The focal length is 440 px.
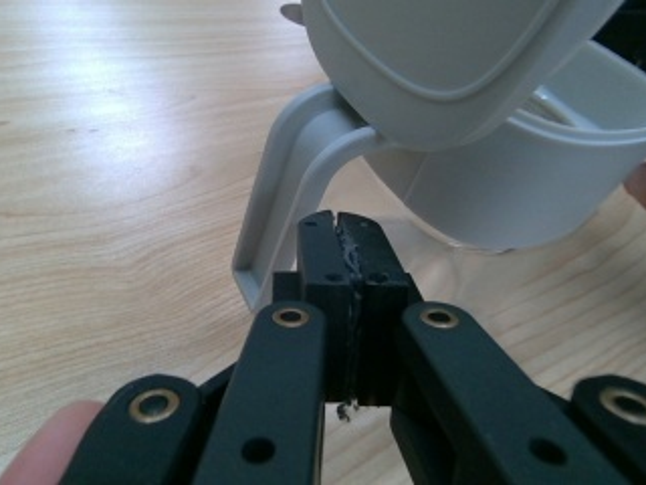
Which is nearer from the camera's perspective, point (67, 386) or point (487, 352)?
point (487, 352)

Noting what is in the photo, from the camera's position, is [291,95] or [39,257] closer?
[39,257]

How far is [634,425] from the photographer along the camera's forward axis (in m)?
0.056

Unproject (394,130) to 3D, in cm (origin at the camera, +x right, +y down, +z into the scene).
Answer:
(1.6, -2.5, 9.9)

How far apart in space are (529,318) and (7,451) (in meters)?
0.205

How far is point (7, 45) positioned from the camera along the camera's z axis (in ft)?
0.791

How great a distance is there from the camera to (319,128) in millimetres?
121

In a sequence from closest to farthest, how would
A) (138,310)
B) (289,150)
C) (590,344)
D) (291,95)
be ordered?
(289,150) → (138,310) → (590,344) → (291,95)

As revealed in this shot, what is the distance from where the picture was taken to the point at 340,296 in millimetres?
82

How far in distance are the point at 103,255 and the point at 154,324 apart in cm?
3.8

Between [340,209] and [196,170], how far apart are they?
74 millimetres

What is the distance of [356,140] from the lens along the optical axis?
0.111 m

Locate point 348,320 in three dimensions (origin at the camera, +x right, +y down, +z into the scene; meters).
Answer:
(0.005, 0.014, 0.082)

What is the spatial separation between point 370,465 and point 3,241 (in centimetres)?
15.6

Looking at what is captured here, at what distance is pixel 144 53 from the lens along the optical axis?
0.892 ft

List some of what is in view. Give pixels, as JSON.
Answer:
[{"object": "raised lid", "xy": [428, 61]}]

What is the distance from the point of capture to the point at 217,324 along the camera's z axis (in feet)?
0.528

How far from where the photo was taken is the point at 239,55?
30.2 cm
